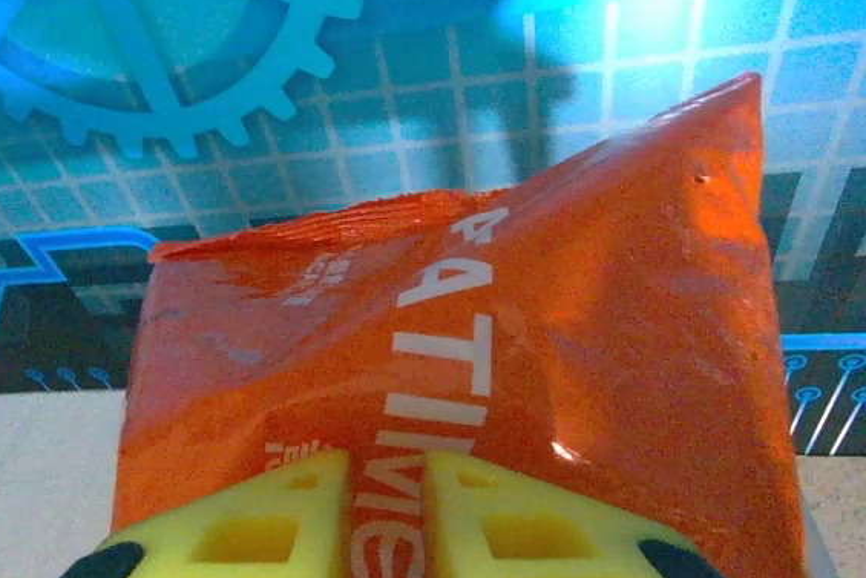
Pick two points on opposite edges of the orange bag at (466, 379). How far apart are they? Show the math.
Physical size ≈ 12.0 cm
Edges: (127, 416), (778, 346)
Apparent size = √((778 − 127)² + (416 − 346)²) = 655 px
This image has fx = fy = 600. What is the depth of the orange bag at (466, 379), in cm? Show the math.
Distance = focal length × physical size / apparent size = 600 × 12.0 / 655 = 11.0 cm
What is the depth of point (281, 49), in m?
0.31
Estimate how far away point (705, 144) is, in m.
0.13
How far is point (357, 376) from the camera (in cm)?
10.3
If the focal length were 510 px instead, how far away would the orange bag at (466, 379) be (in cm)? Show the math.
Distance = focal length × physical size / apparent size = 510 × 12.0 / 655 = 9.3 cm
